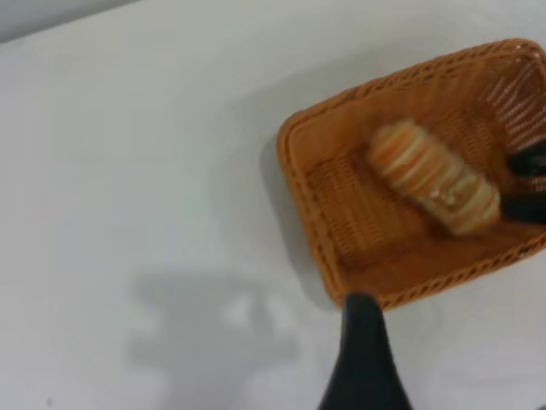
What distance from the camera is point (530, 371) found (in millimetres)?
93

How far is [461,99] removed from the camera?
1.868 ft

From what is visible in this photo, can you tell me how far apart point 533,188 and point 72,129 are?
48.7 cm

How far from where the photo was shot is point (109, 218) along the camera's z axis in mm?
546

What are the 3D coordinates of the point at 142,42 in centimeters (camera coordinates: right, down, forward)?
(-15.0, -18.5, 57.7)

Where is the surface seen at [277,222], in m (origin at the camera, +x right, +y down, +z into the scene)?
(-0.001, 0.012, 0.569)

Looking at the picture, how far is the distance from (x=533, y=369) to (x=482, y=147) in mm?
526

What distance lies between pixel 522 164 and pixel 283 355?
1.050 feet

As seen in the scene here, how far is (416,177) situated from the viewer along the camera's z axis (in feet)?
1.712

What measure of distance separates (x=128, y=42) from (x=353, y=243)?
0.329 m

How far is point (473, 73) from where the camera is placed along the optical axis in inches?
20.65

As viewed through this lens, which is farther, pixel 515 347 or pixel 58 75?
pixel 58 75

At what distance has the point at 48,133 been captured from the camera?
55.0 centimetres

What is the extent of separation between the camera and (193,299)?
547 mm

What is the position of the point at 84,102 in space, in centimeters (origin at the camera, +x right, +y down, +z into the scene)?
(-20.7, -11.5, 55.9)

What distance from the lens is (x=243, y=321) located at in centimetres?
55.0

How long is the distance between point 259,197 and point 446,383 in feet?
1.585

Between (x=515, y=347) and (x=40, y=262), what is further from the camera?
(x=40, y=262)

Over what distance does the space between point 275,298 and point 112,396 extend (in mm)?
189

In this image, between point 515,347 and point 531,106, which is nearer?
point 515,347

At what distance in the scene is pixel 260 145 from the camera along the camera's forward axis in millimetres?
578
